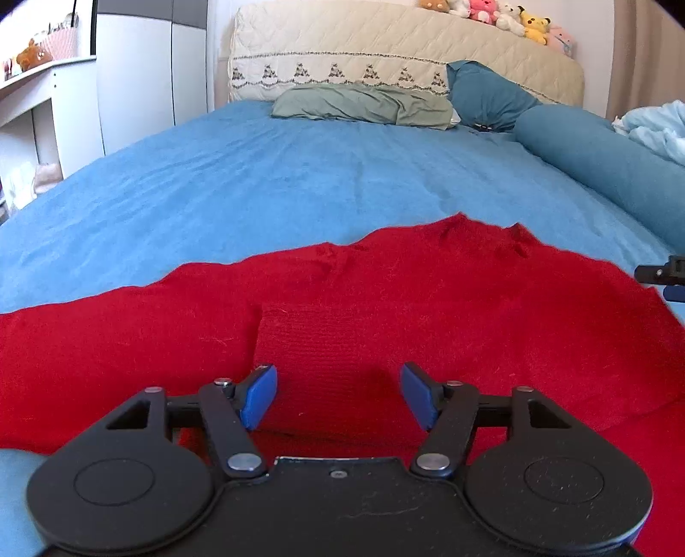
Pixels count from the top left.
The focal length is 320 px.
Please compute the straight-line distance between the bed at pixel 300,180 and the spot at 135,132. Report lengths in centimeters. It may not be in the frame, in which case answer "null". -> 86.6 centimetres
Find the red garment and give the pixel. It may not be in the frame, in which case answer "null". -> 471,300
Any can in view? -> no
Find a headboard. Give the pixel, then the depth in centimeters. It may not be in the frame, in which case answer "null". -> 385,47, 108.3 centimetres
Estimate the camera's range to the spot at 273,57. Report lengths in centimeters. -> 112.3 centimetres
